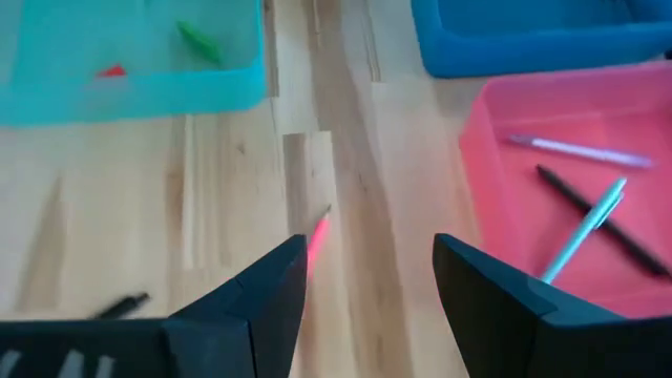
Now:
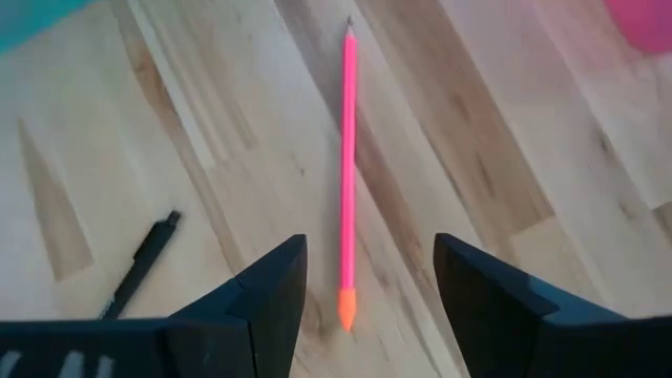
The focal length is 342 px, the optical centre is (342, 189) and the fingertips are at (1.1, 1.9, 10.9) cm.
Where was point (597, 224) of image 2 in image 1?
out of view
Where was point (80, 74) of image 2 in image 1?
[124, 160]
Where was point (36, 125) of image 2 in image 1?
[69, 183]
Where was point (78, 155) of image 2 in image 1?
[90, 219]
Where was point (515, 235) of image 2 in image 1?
out of view
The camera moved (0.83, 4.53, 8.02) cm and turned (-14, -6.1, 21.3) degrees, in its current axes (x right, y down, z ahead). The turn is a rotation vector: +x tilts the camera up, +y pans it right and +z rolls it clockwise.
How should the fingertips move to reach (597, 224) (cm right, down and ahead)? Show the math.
In image 1: out of view, so can't triangulate
Depth by eye ~ 18.6 cm
Right of the camera ~ 14.1 cm
Down from the camera ~ 1.9 cm
Offset = (right, down, depth) - fingertips = (14.1, 1.9, 18.6) - (1.1, 1.9, 10.9) = (13.0, 0.0, 7.7) cm
If I closed now, would that point be between the fingertips? no
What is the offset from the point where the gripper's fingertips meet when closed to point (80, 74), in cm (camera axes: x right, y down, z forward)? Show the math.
In image 1: (124, 160)
Lens distortion: small
Without the rotation = (124, 160) rotated by (14, 6.1, -21.3) degrees = (157, 152)
Parallax in y = 152 - 74 = 78 px
Pixels from centre = 152 - 189 = -37 px
Depth = (focal length * move down - pixels from centre * move ahead) / parallax = (342 * 4.53 - (-37) * 8.02) / 78 = (1549.26 - (-296.74)) / 78 = 1846 / 78 = 23.7 cm
Right of the camera ~ -18.5 cm
Down from the camera ~ -8.2 cm
Offset = (right, down, depth) - fingertips = (-18.5, -8.2, 23.7) - (1.1, 1.9, 10.9) = (-19.6, -10.1, 12.8) cm
If I closed now, would that point be between the fingertips? no
